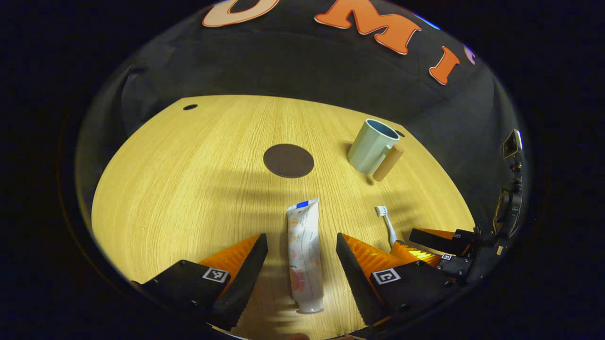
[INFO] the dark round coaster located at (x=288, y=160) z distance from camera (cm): 27.4
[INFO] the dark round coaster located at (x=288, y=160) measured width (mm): 95
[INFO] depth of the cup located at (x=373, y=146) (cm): 24.8
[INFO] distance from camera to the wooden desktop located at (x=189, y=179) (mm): 198
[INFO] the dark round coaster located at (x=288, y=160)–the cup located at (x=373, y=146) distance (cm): 15.8
